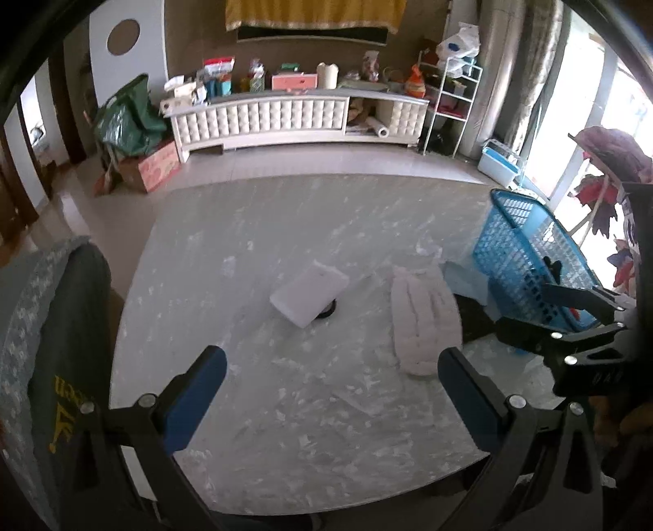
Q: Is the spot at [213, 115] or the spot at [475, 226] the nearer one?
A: The closer one is the spot at [475, 226].
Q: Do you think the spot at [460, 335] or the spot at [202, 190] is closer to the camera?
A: The spot at [460, 335].
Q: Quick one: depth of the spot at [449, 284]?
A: That's 35.2 cm.
